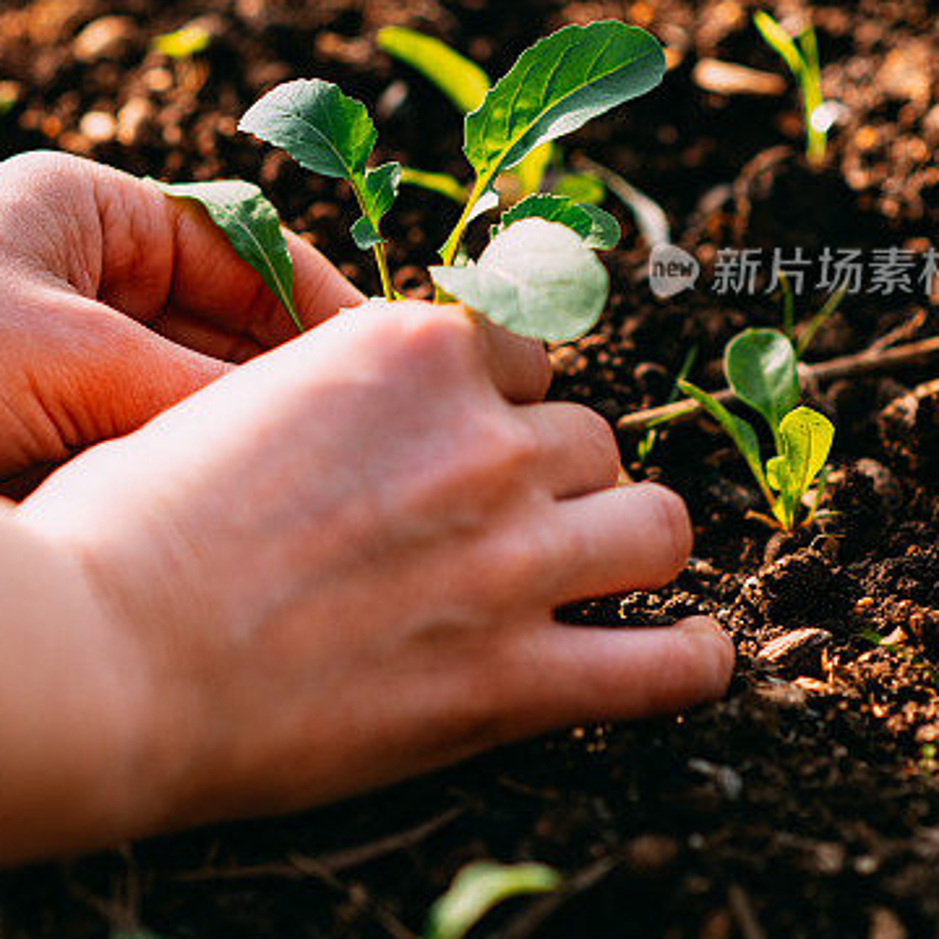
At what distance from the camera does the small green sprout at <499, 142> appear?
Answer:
around 40 centimetres
